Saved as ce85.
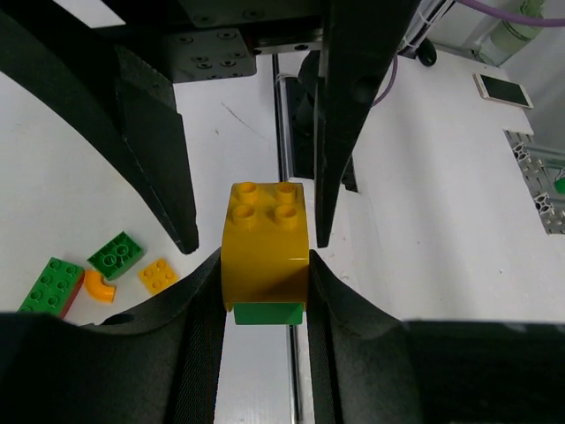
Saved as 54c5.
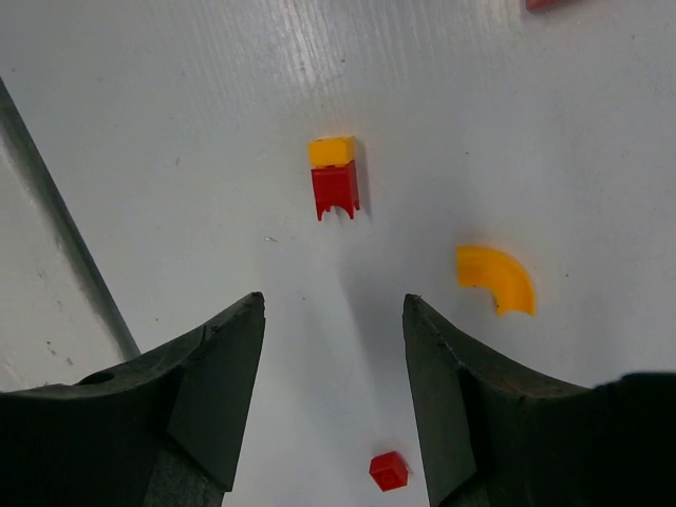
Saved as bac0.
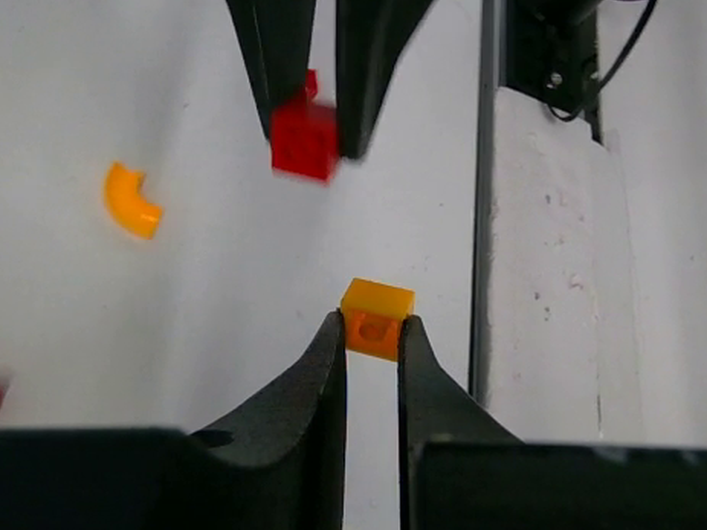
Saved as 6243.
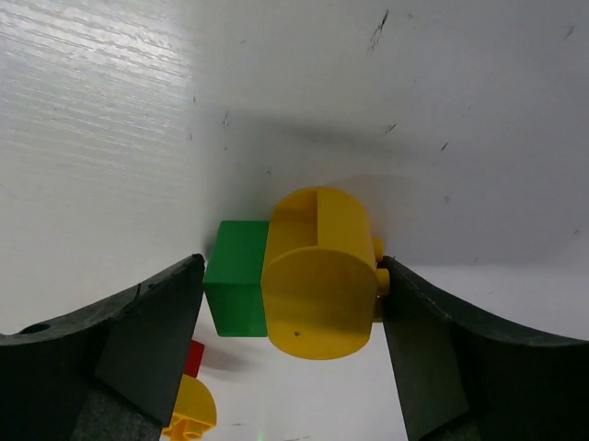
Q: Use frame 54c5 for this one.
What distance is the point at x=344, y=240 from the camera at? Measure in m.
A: About 0.196 metres.
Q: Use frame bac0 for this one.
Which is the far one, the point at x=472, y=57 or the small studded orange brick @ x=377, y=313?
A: The point at x=472, y=57.
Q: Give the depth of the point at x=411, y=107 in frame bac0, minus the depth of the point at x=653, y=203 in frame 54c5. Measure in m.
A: 0.250 metres.
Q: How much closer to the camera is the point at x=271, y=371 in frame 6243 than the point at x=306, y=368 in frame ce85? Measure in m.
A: 0.178 metres.
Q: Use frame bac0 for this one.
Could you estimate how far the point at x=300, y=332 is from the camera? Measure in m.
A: About 0.333 metres.
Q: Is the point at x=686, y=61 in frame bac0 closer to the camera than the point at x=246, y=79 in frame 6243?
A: No.
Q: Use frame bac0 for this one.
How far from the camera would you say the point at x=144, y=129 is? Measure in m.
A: About 0.336 metres.
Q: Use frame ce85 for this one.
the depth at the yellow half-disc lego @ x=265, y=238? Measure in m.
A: About 0.126 metres.
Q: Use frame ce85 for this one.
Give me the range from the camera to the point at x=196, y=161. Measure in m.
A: About 0.475 metres.
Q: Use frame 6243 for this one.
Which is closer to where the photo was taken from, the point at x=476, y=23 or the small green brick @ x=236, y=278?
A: The point at x=476, y=23.
